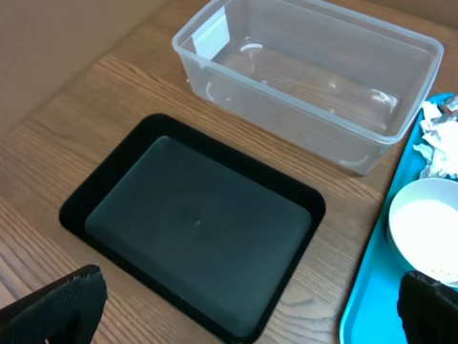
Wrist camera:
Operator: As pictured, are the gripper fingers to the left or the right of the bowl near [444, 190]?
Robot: Left.
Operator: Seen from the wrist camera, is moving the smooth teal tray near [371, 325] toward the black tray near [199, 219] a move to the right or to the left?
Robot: Left.
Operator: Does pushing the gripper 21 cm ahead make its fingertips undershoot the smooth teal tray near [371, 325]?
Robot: No.
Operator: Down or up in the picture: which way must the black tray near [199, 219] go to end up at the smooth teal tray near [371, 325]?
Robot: Down.
